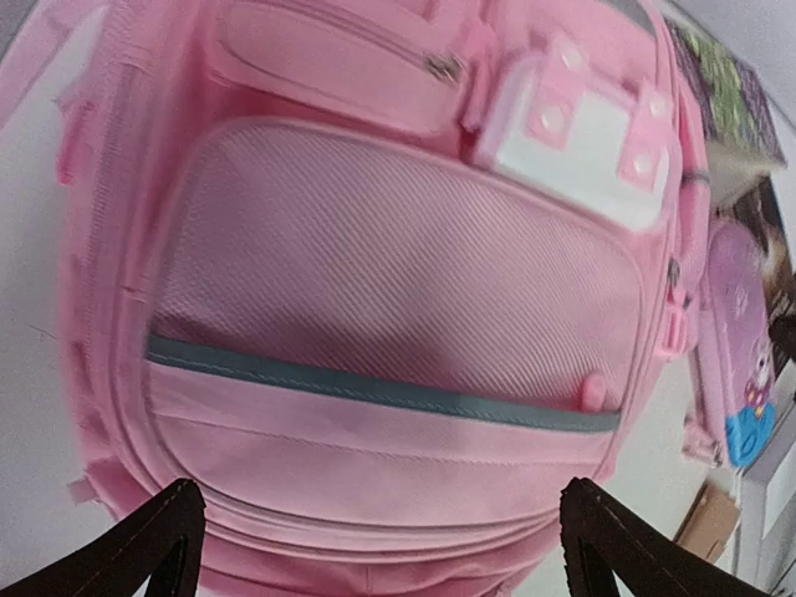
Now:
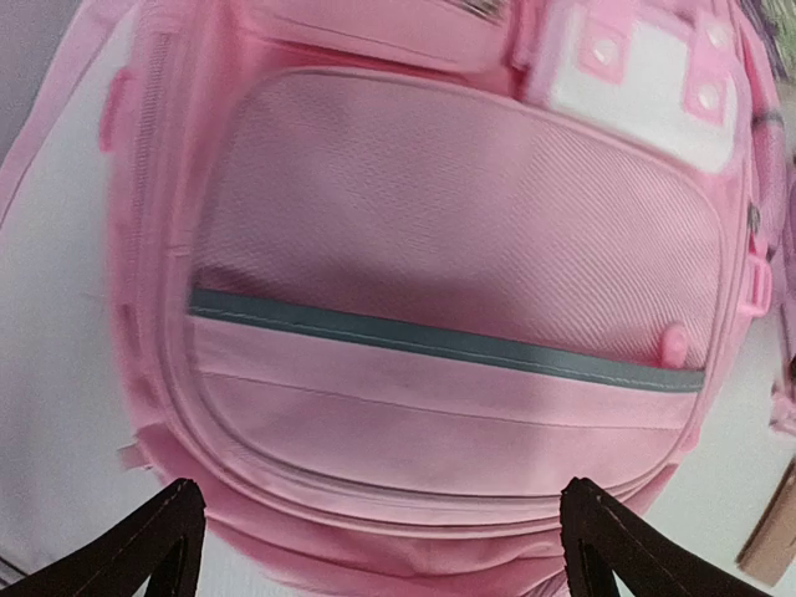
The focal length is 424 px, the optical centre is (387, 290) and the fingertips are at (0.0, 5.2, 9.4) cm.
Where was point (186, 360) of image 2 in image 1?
[143, 402]
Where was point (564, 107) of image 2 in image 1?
[508, 171]
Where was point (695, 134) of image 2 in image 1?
[627, 199]
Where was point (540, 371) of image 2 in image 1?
[474, 417]
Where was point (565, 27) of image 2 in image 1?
[517, 95]
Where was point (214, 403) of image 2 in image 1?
[168, 444]
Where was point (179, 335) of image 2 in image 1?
[136, 378]
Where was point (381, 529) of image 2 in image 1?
[321, 555]
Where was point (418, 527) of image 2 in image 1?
[356, 554]
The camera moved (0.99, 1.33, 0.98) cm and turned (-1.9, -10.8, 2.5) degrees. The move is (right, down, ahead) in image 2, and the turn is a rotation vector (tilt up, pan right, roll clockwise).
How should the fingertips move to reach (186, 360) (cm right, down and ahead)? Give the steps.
In image 1: (143, 402)
Lens distortion: too large to triangulate
Depth by eye ≈ 13.2 cm
Right of the camera ≈ -6.8 cm
Down from the camera ≈ 2.4 cm
From the fingertips = (right, down, depth) − fingertips = (-6.8, 2.4, 13.2) − (0.0, 5.2, 9.4) = (-6.8, -2.8, 3.8) cm
Between the fingers? no
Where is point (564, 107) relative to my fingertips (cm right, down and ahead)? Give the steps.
In image 1: (508, 171)
Lens distortion: too large to triangulate
Depth by eye ≈ 15.1 cm
Right of the camera ≈ 7.2 cm
Down from the camera ≈ -7.4 cm
From the fingertips = (right, down, depth) − fingertips = (7.2, -7.4, 15.1) − (0.0, 5.2, 9.4) = (7.2, -12.6, 5.7) cm
Between the fingers? no
